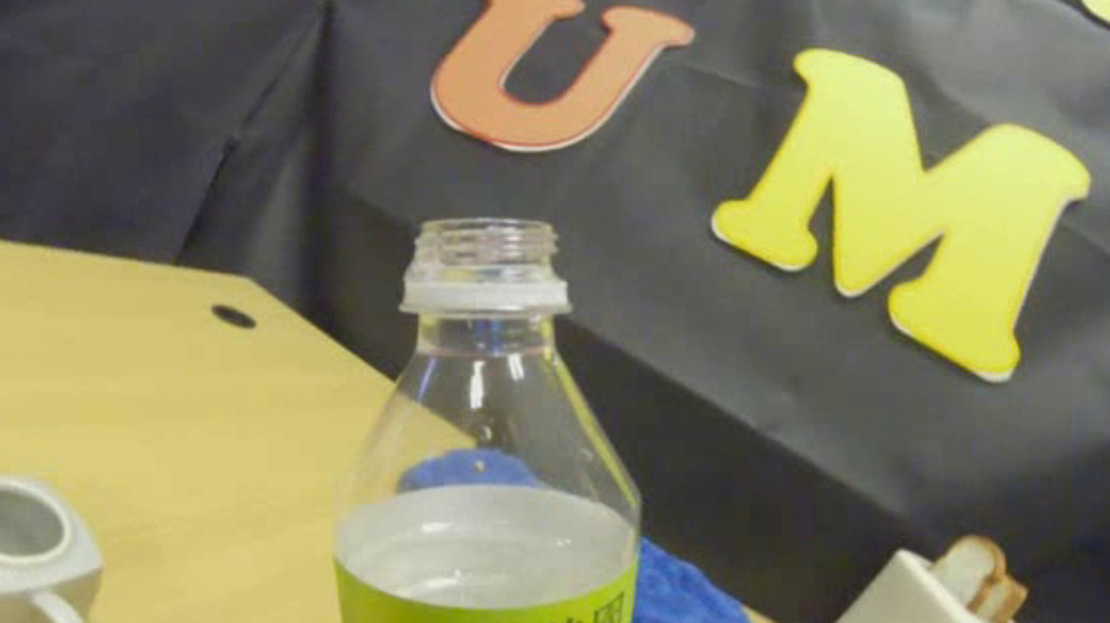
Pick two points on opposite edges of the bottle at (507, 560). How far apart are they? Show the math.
Physical size ≈ 5.4 cm
Edges: (336, 560), (634, 560)
Size in the image = 634 - 336 = 298 px
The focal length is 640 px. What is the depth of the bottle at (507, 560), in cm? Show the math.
Distance from the camera = focal length * physical size / size in the image = 640 * 5.4 / 298 = 11.6 cm
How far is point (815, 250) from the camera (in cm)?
60.2
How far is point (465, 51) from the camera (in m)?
0.851
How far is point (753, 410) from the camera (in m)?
0.607
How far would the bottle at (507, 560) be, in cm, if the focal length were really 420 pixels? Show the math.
Distance from the camera = focal length * physical size / size in the image = 420 * 5.4 / 298 = 7.6 cm
